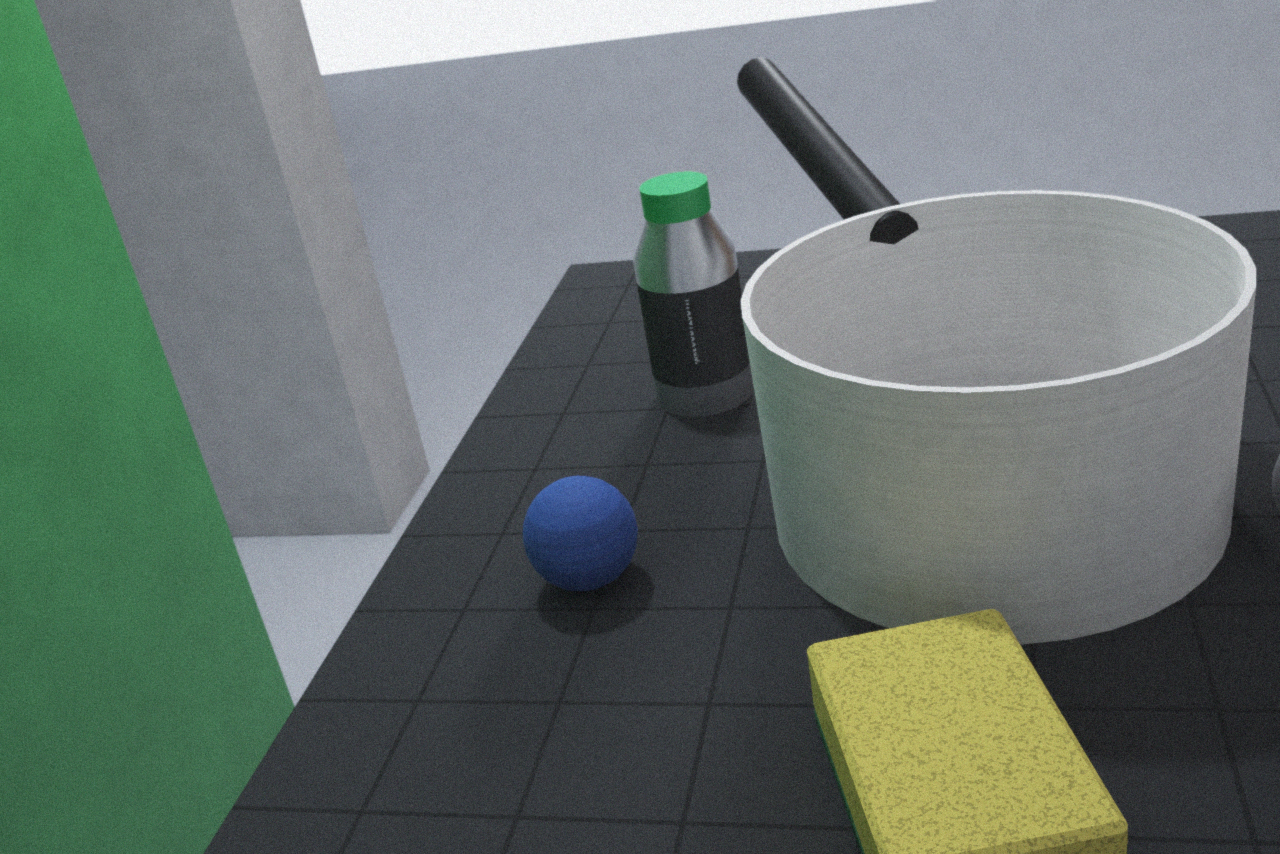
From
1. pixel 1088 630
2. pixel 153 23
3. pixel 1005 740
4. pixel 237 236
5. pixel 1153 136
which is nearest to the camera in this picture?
pixel 1005 740

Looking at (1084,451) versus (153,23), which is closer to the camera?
(1084,451)

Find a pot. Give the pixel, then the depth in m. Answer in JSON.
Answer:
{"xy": [995, 465], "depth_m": 0.388}

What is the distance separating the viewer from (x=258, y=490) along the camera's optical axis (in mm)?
2054

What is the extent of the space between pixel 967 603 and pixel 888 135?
319.2 centimetres

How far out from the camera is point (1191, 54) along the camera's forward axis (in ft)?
11.998

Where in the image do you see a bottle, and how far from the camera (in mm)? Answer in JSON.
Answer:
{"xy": [690, 299], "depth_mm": 565}

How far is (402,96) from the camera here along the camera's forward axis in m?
4.803

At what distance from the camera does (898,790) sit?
0.332 meters

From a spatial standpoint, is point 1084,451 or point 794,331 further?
point 794,331

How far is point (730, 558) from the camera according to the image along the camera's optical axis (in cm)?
48.9

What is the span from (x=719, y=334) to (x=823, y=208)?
2.534 m

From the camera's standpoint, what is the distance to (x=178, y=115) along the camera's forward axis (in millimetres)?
1754

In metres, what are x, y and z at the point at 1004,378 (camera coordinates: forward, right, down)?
(0.550, 0.155, -0.021)

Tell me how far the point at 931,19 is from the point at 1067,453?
4485mm

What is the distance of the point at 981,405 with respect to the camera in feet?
1.241

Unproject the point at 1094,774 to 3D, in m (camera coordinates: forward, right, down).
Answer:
(0.327, 0.115, 0.088)

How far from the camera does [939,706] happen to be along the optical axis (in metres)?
0.357

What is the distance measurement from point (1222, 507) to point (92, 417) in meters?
0.672
